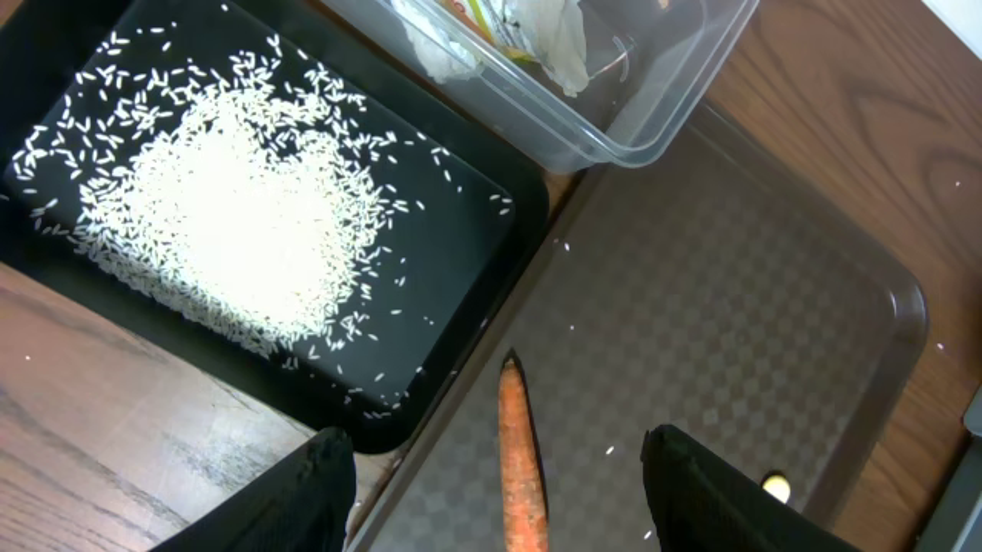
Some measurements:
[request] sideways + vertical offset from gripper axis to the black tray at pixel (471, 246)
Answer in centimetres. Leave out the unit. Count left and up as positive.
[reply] (+1.4, -5.1)
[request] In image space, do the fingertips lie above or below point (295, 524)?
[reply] above
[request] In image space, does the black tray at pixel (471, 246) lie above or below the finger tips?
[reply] above
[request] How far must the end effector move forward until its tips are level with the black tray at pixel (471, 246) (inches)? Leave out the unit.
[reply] 8.9
